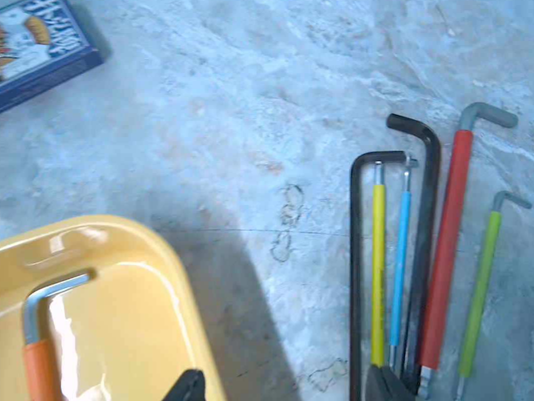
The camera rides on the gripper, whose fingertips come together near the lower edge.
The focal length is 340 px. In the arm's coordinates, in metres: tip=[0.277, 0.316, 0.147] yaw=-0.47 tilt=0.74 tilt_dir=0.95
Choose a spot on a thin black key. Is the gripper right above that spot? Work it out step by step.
Thin black key: pixel (355, 302)
Where the gripper would land: (251, 331)
Error right in the picture ~ 0.074 m
Error up in the picture ~ 0.018 m
Picture right, in the arm's axes = (cos(yaw), sin(yaw)) = (cos(-0.47), sin(-0.47)) = (0.892, -0.453)
Picture up, in the arm's axes = (-sin(yaw), cos(yaw)) = (0.453, 0.892)
Move = error right * picture right + error up * picture up = 0.074 * (0.892, -0.453) + 0.018 * (0.453, 0.892) = (0.074, -0.017) m
New position = tip + move = (0.277, 0.316) + (0.074, -0.017) = (0.351, 0.299) m
Distance to move = sqrt(0.074**2 + (-0.017)**2) = 0.076 m
Lined up (within 0.02 m)? 0.076 >= 0.02, so no
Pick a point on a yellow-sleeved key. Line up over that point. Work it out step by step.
Yellow-sleeved key: pixel (378, 271)
Where the gripper would land: (251, 331)
Error right in the picture ~ 0.091 m
Error up in the picture ~ 0.039 m
Picture right, in the arm's axes = (cos(yaw), sin(yaw)) = (cos(-0.47), sin(-0.47)) = (0.892, -0.453)
Picture up, in the arm's axes = (-sin(yaw), cos(yaw)) = (0.453, 0.892)
Move = error right * picture right + error up * picture up = 0.091 * (0.892, -0.453) + 0.039 * (0.453, 0.892) = (0.099, -0.006) m
New position = tip + move = (0.277, 0.316) + (0.099, -0.006) = (0.376, 0.310) m
Distance to move = sqrt(0.099**2 + (-0.006)**2) = 0.099 m
Lined up before the move (within 0.02 m)? 0.099 >= 0.02, so no
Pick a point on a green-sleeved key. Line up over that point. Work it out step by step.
Green-sleeved key: pixel (481, 292)
Where the gripper would land: (251, 331)
Error right in the picture ~ 0.170 m
Error up in the picture ~ 0.025 m
Picture right, in the arm's axes = (cos(yaw), sin(yaw)) = (cos(-0.47), sin(-0.47)) = (0.892, -0.453)
Picture up, in the arm's axes = (-sin(yaw), cos(yaw)) = (0.453, 0.892)
Move = error right * picture right + error up * picture up = 0.170 * (0.892, -0.453) + 0.025 * (0.453, 0.892) = (0.163, -0.055) m
New position = tip + move = (0.277, 0.316) + (0.163, -0.055) = (0.440, 0.261) m
Distance to move = sqrt(0.163**2 + (-0.055)**2) = 0.172 m
Lined up before the move (within 0.02 m)? 0.172 >= 0.02, so no
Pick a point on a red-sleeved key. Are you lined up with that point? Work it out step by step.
Red-sleeved key: pixel (448, 250)
Where the gripper would land: (251, 331)
Error right in the picture ~ 0.147 m
Error up in the picture ~ 0.053 m
Picture right, in the arm's axes = (cos(yaw), sin(yaw)) = (cos(-0.47), sin(-0.47)) = (0.892, -0.453)
Picture up, in the arm's axes = (-sin(yaw), cos(yaw)) = (0.453, 0.892)
Move = error right * picture right + error up * picture up = 0.147 * (0.892, -0.453) + 0.053 * (0.453, 0.892) = (0.155, -0.019) m
New position = tip + move = (0.277, 0.316) + (0.155, -0.019) = (0.432, 0.297) m
Distance to move = sqrt(0.155**2 + (-0.019)**2) = 0.156 m
Lined up (within 0.02 m)? 0.156 >= 0.02, so no
